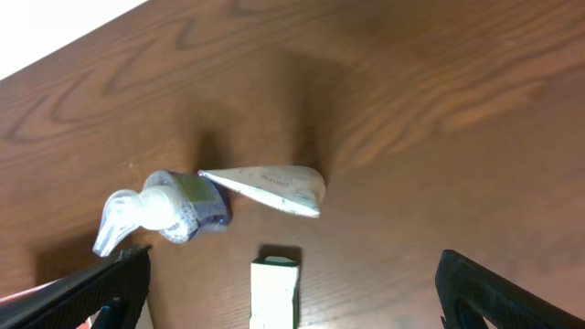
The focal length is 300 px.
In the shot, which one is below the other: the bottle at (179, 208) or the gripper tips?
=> the gripper tips
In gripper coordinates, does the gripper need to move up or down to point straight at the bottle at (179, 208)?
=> down
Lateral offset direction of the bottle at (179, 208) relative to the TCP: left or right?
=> left
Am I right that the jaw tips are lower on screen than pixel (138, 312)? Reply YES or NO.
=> NO
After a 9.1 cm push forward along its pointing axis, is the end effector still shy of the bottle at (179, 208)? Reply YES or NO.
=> YES
